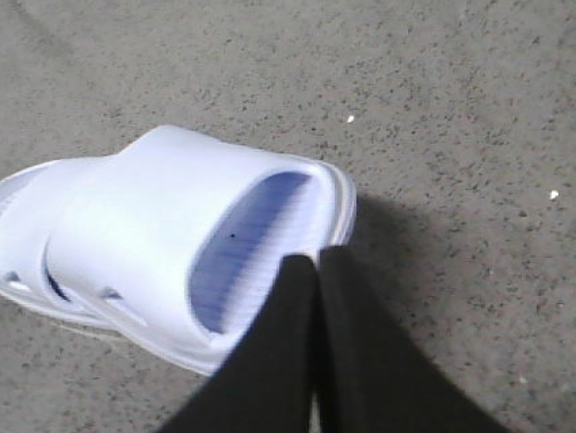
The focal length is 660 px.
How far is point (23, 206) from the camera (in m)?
0.369
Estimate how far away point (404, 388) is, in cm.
7.2
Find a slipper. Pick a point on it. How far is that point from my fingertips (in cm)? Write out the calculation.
Where the fingertips would meet: at (322, 299), depth ~ 11.7 cm
Slipper: at (157, 240), depth ~ 25.8 cm
Forward = object depth - fingertip depth = 25.8 - 11.7 = 14.1 cm
Right of the fingertips ~ -6.3 cm
Down from the fingertips ~ 1.5 cm
Distance = sqrt(forward**2 + right**2 + down**2) = sqrt(14.1**2 + (-6.3)**2 + 1.5**2) = 15.5 cm
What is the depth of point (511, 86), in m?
0.361
